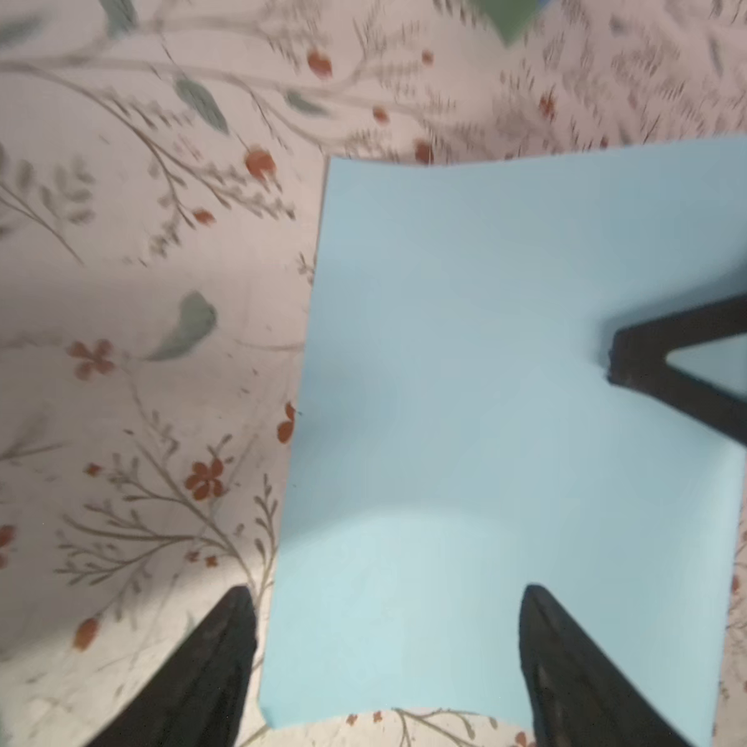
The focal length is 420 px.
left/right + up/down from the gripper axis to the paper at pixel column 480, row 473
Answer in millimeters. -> Right by 40 mm and down by 22 mm
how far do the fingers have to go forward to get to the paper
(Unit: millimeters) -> 71 mm
